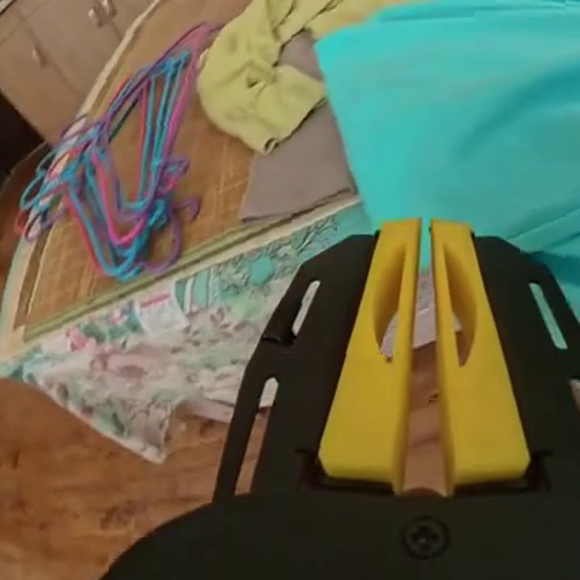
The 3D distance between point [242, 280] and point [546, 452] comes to 42 centimeters.
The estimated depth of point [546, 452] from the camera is 6 centimeters.
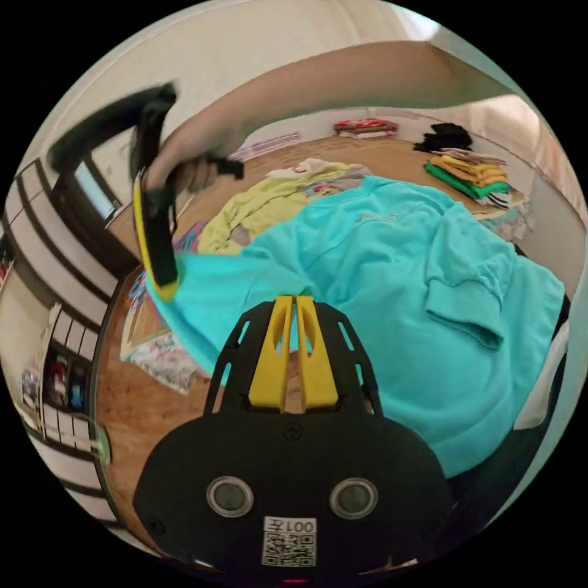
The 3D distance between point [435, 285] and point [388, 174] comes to 81 centimeters.
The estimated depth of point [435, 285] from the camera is 24 centimeters.
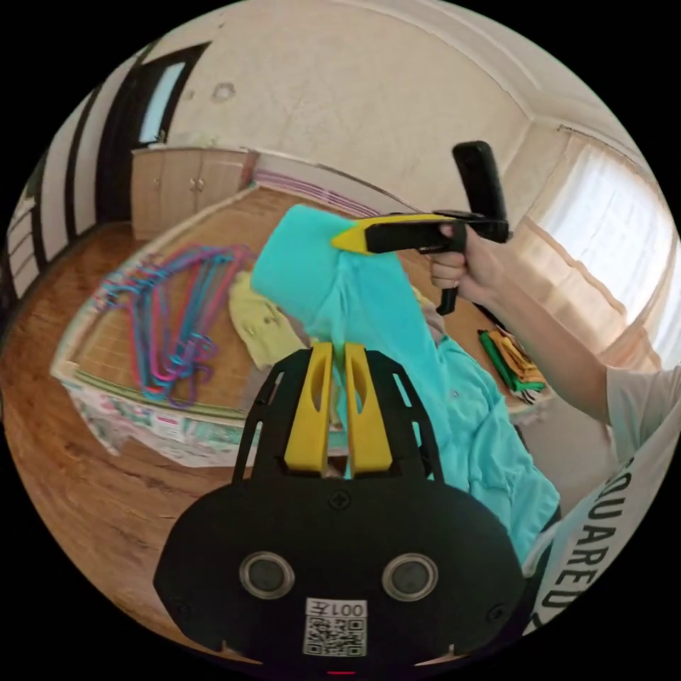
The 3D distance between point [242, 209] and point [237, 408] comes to 130 centimeters.
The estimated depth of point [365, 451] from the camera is 7 centimeters.
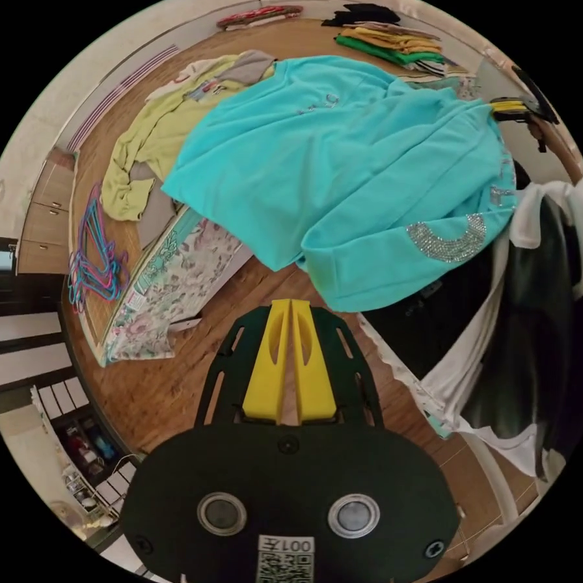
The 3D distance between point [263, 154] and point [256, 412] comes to 36 centimeters.
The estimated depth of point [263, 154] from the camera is 27 centimeters.
